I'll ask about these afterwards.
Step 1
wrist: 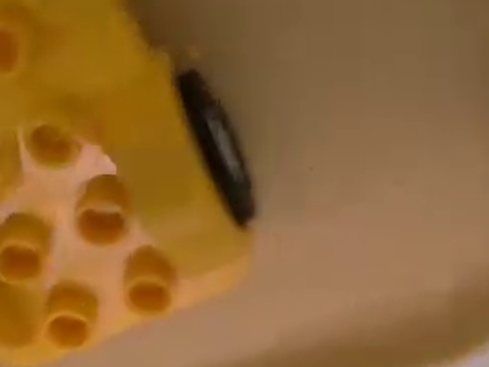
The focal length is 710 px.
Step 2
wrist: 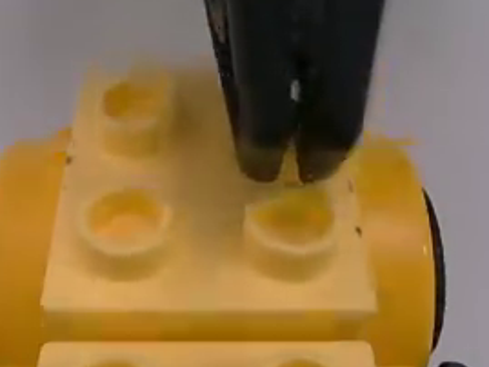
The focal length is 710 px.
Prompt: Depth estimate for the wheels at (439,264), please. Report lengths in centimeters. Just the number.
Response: 9.0

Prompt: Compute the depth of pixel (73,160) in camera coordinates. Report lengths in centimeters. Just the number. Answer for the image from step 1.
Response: 11.0

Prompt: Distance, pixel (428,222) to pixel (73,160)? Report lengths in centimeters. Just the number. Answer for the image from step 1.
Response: 7.4

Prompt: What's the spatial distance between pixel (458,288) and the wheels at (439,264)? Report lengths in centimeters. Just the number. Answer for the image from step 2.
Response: 3.4

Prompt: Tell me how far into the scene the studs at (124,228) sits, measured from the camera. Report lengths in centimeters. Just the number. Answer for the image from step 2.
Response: 7.6

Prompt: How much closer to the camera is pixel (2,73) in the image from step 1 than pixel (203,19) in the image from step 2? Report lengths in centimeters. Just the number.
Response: 5.6

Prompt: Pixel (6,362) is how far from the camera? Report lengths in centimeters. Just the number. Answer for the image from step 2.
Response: 8.2

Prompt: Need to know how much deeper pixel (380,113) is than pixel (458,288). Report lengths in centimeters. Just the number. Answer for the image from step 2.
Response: 2.3

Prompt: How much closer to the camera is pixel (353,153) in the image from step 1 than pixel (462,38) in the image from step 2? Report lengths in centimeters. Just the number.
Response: 2.2

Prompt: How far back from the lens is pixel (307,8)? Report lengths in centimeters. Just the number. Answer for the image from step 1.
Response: 12.4

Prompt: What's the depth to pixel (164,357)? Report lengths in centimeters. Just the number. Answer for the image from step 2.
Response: 6.7

